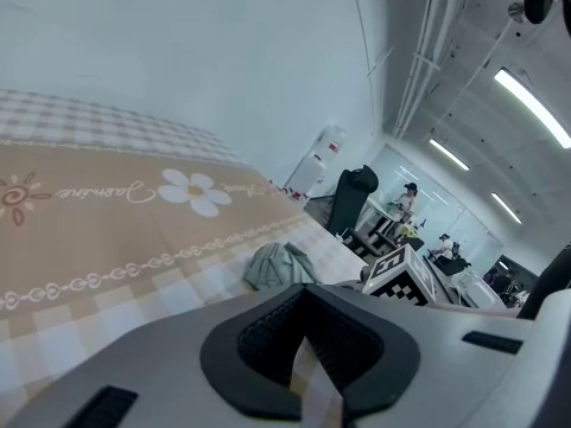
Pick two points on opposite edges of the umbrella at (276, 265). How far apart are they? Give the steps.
Actual size ≈ 10.4 cm
Edges: (248, 267), (312, 263)
Size in the image = sqrt((312 - 248)^2 + (267 - 263)^2) = 64 px
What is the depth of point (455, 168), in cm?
370.3
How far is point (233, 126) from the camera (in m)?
1.012
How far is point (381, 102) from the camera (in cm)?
287.7
